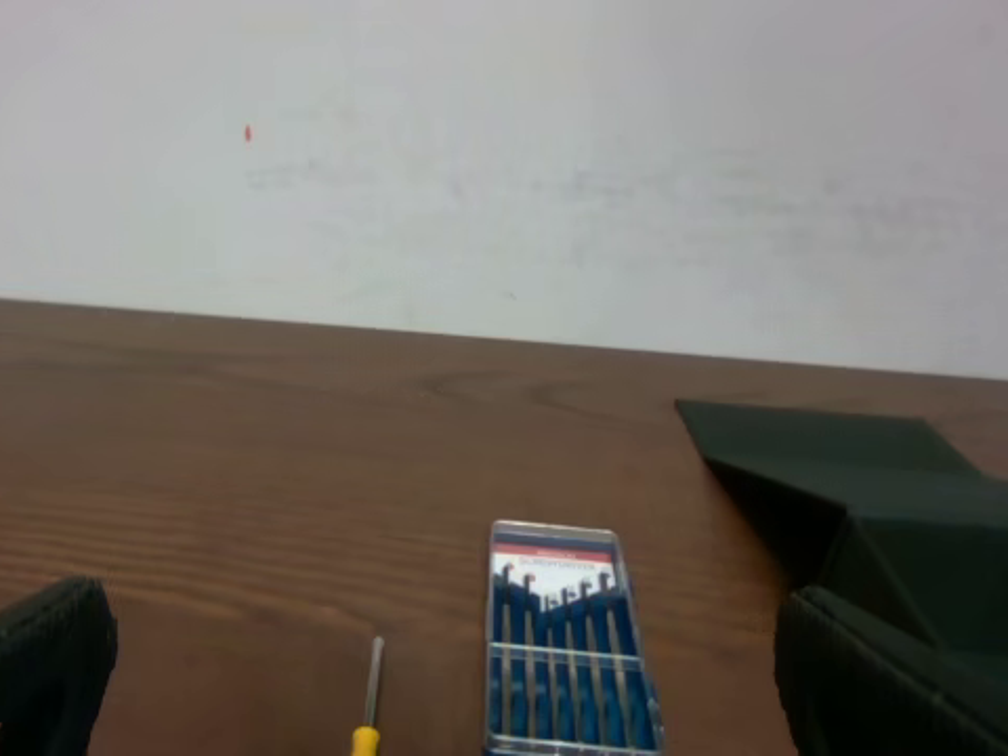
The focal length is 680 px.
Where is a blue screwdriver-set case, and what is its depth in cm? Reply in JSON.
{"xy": [572, 696], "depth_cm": 28.1}
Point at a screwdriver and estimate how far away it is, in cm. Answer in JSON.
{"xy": [370, 721], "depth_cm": 28.0}
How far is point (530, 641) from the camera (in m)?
0.311
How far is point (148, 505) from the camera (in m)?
0.397
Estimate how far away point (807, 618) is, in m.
0.088
